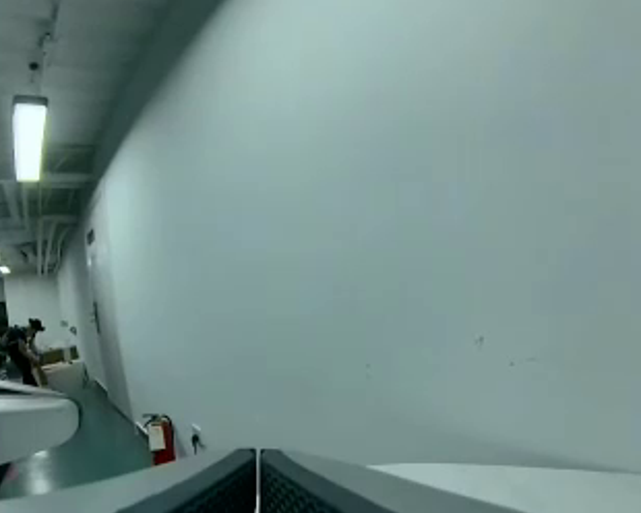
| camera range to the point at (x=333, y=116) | 29 inches |
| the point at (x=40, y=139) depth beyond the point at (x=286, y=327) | 24 inches |
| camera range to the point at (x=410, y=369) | 24 inches |
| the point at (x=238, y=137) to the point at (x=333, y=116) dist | 15 inches |
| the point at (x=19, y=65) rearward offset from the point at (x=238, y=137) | 8 inches |
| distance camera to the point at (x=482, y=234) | 21 inches |
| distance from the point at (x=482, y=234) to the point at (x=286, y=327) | 21 inches |
